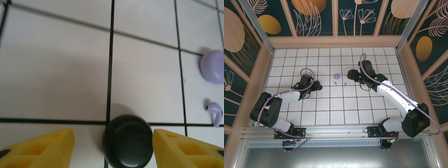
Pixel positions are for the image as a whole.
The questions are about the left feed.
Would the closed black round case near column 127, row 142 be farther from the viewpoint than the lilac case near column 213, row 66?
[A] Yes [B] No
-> [B] No
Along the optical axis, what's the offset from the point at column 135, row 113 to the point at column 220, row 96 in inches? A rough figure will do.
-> 2 inches
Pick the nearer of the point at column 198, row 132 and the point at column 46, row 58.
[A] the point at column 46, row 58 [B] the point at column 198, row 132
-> [A] the point at column 46, row 58
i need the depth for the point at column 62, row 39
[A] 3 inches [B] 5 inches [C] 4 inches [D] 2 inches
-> [B] 5 inches
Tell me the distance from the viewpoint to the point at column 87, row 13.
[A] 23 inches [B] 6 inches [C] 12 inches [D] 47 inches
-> [B] 6 inches
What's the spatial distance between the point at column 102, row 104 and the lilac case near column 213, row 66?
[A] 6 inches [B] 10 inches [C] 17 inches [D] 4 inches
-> [A] 6 inches
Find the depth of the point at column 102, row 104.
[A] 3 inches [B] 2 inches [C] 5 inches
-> [C] 5 inches
